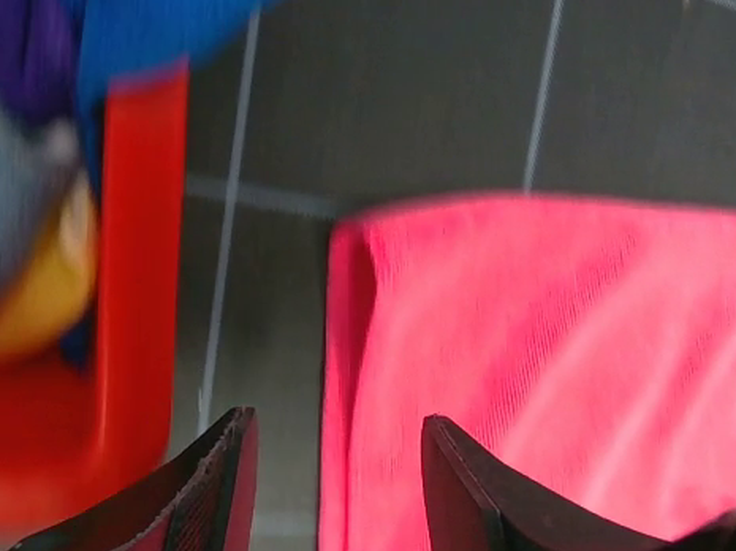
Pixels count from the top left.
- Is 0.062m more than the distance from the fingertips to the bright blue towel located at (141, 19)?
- No.
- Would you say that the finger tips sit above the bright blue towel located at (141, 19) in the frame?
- No.
